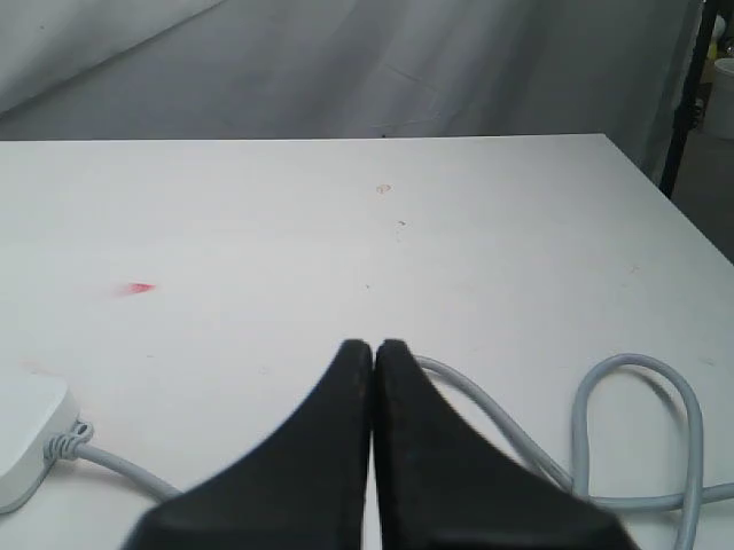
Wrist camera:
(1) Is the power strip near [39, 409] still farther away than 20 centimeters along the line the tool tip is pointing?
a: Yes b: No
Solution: b
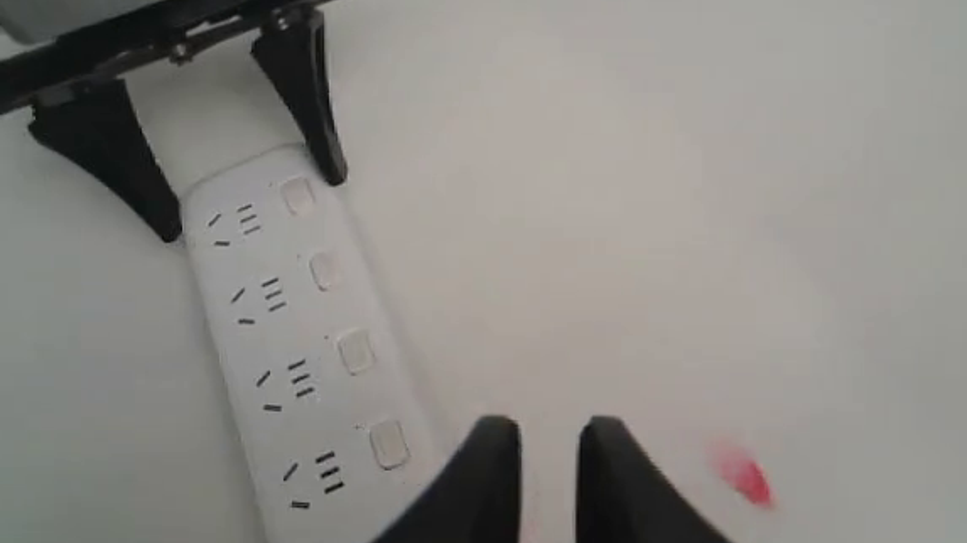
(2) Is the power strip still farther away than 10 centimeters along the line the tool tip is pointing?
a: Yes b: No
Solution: a
